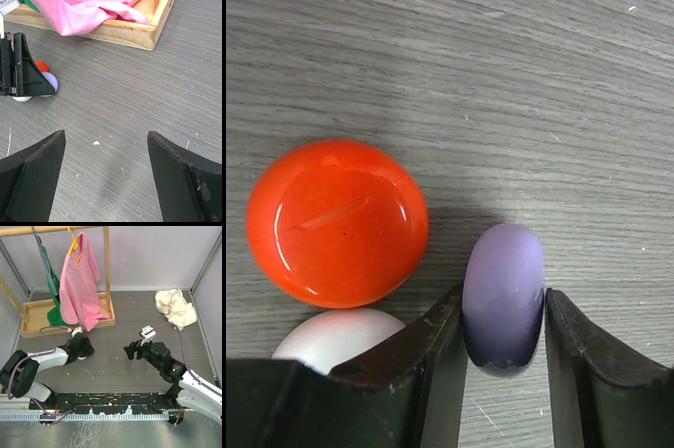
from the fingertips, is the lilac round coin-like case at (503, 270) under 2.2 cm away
no
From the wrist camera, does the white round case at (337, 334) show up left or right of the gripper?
I'm going with left.
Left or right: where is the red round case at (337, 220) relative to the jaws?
For the red round case at (337, 220), it's left.
